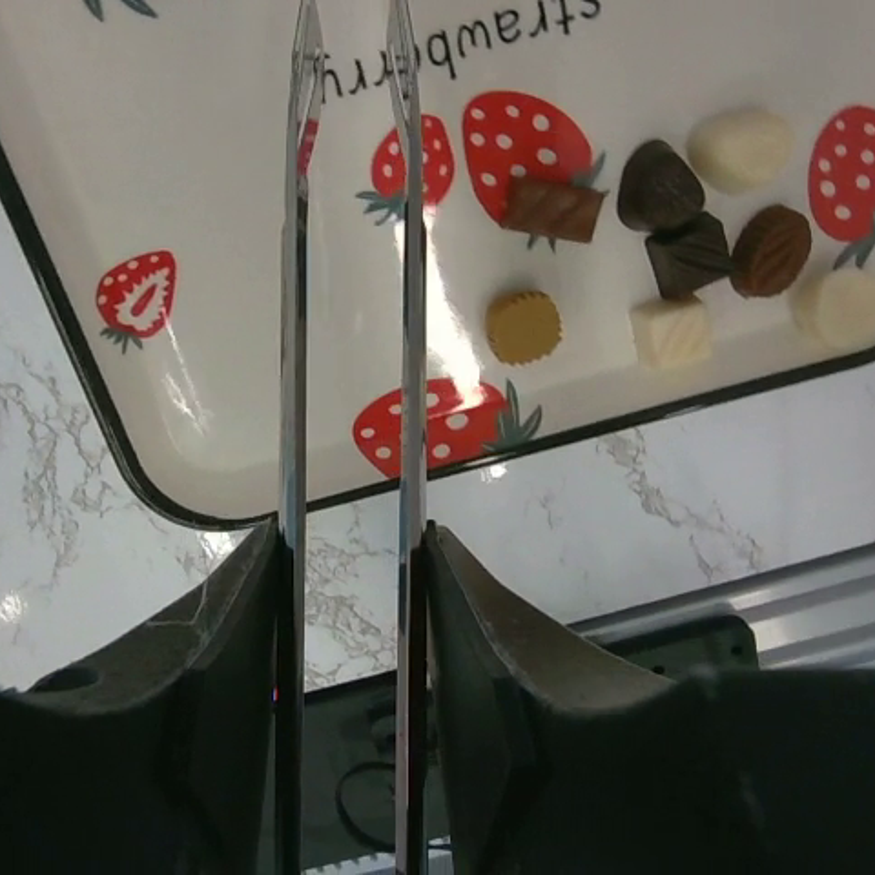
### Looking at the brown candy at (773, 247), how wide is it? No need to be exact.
Best guess: 1 in.

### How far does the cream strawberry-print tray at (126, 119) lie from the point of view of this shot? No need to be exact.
It's about 11 in away.

